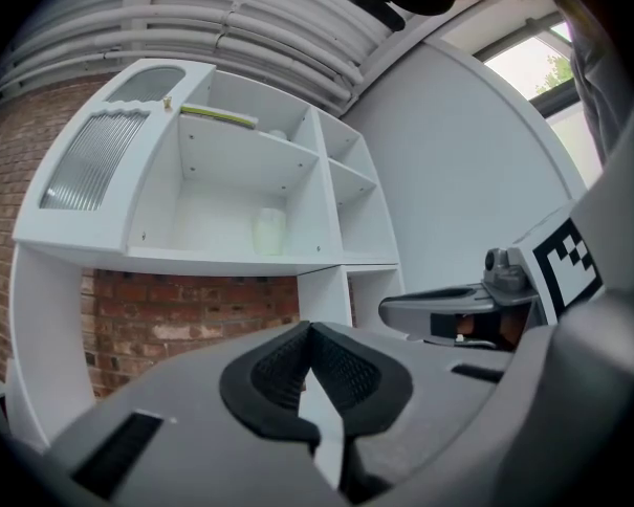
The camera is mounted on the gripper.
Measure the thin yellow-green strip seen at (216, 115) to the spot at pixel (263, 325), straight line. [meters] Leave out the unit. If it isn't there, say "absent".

0.626

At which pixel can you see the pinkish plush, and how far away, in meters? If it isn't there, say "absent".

absent

